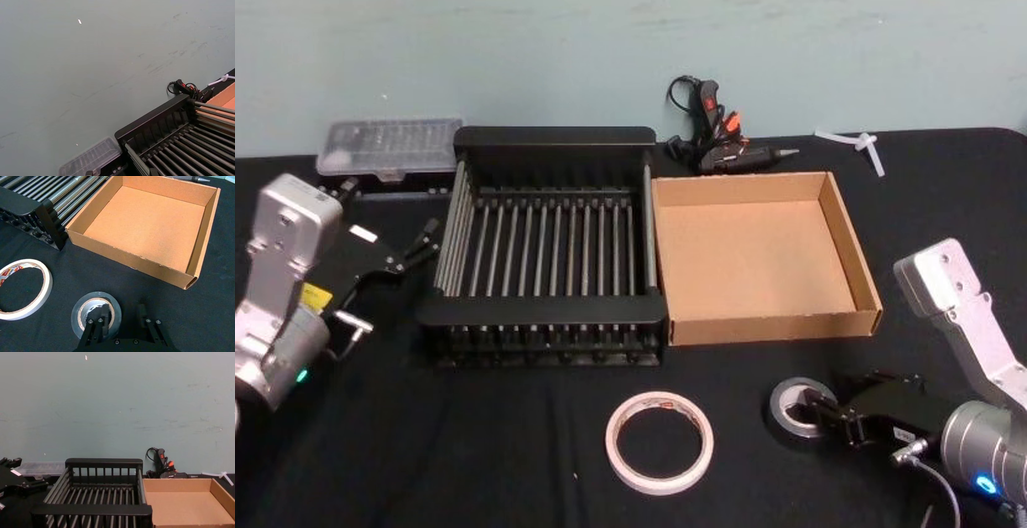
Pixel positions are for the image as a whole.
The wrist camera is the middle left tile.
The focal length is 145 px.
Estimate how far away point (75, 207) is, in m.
0.244
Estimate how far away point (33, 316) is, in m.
0.194
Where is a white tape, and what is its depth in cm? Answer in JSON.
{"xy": [22, 288], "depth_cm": 21.7}
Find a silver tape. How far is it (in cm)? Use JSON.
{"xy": [79, 312], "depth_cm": 18.3}
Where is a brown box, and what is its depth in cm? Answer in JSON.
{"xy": [128, 255], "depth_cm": 20.1}
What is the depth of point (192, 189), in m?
0.277
